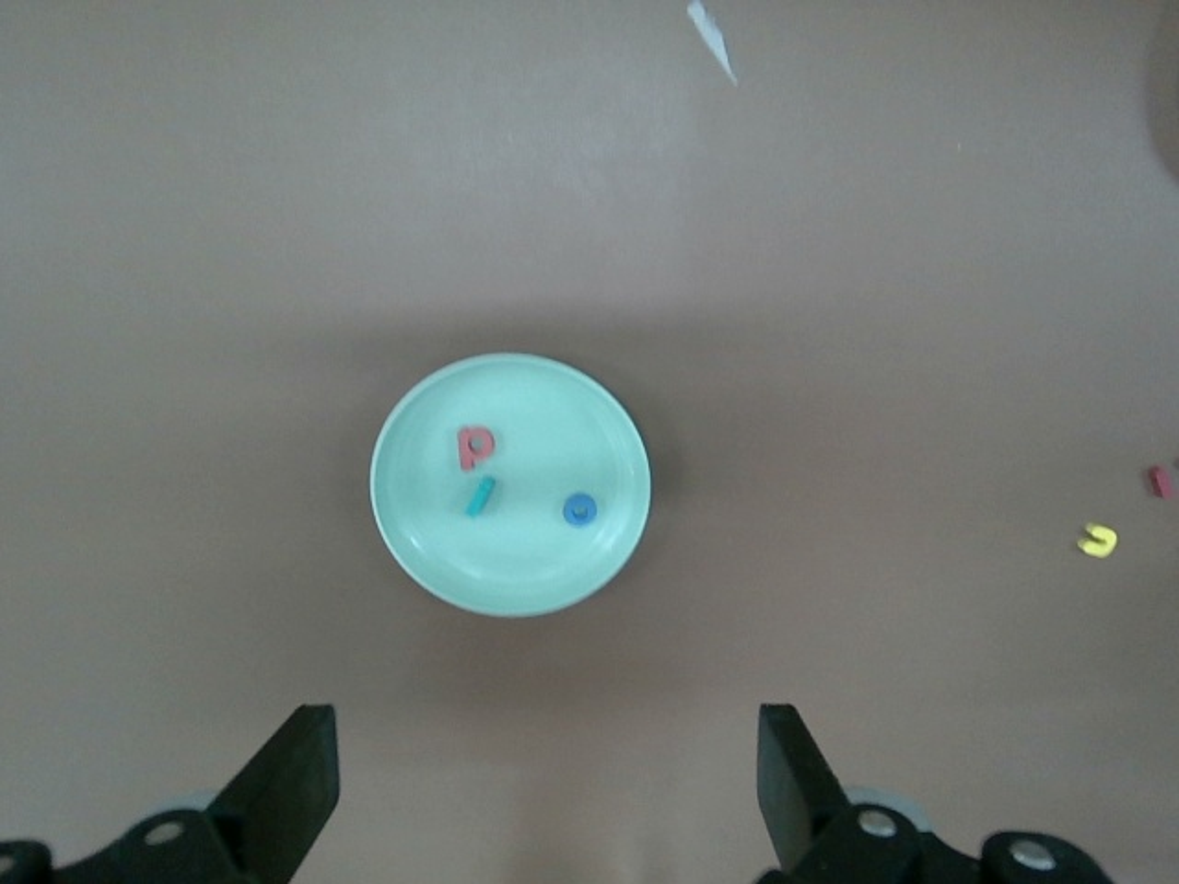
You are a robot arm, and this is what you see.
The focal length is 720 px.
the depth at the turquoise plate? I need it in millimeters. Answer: The camera is 529mm from the turquoise plate.
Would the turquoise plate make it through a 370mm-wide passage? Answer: Yes.
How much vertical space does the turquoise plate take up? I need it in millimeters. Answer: It's 24mm tall.
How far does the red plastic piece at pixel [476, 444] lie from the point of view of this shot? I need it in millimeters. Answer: The camera is 517mm from the red plastic piece at pixel [476, 444].
